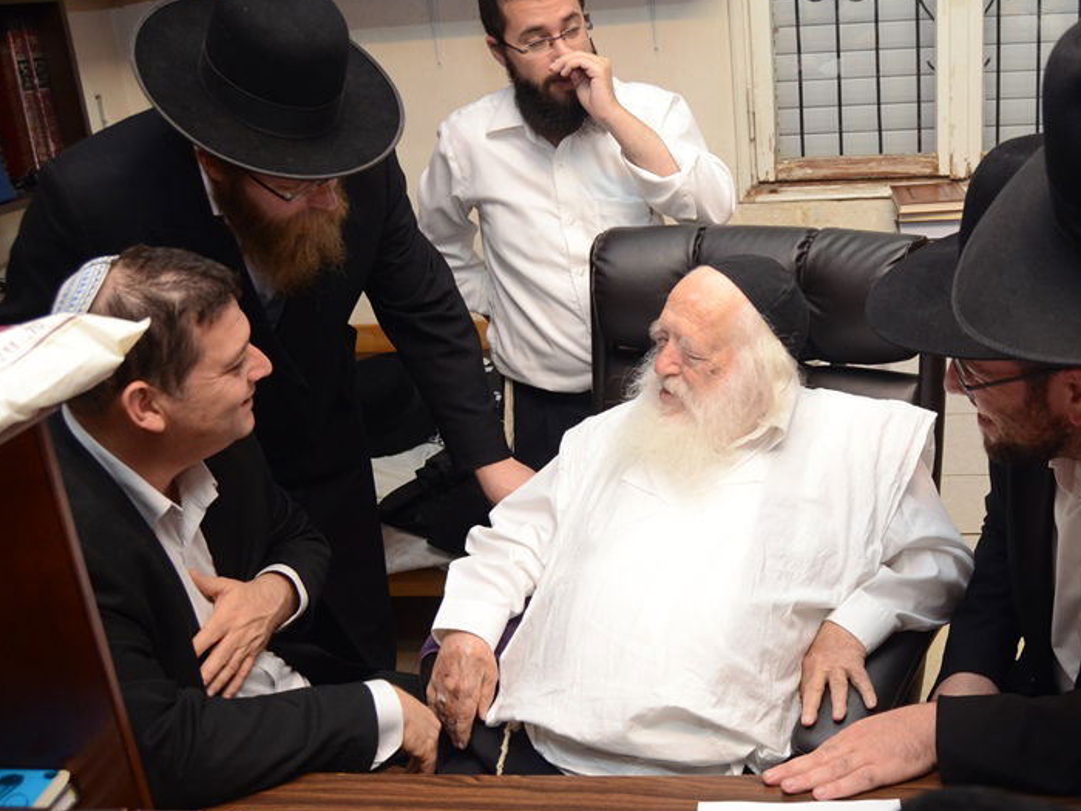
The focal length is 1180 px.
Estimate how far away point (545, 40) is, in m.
1.91
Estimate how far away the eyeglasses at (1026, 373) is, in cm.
129.7
